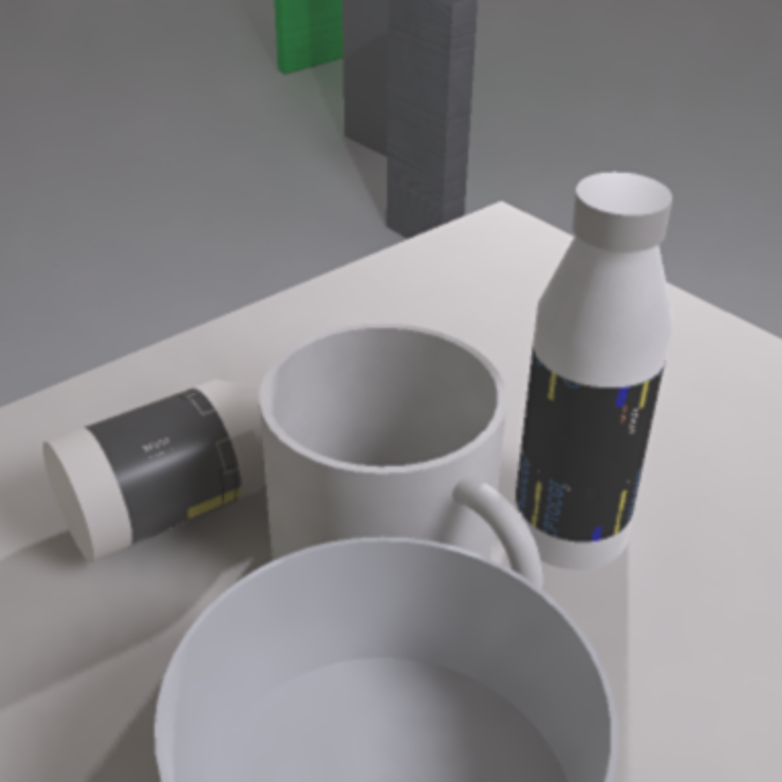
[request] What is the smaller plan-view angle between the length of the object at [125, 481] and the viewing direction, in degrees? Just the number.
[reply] 55
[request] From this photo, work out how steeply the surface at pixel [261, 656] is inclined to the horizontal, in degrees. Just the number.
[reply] 87
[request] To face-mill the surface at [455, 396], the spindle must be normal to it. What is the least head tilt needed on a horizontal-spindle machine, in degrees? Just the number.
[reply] 0
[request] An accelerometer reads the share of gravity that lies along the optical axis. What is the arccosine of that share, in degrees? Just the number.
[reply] 53
